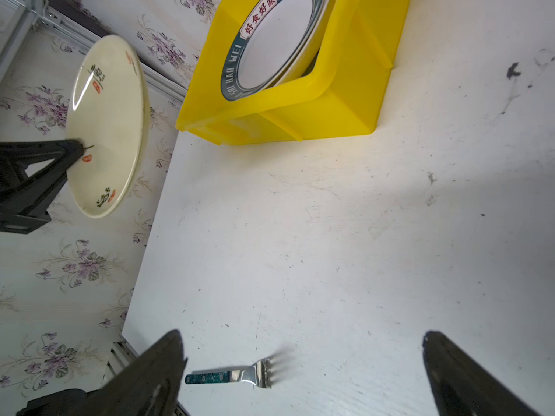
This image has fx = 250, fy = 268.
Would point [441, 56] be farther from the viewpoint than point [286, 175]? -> No
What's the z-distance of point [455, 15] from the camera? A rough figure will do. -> Approx. 8 in
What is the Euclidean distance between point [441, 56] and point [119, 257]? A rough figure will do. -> Approx. 33 in
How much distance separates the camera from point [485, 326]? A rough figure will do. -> Approx. 6 in
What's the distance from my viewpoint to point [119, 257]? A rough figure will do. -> Approx. 30 in
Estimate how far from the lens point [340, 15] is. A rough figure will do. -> Approx. 7 in
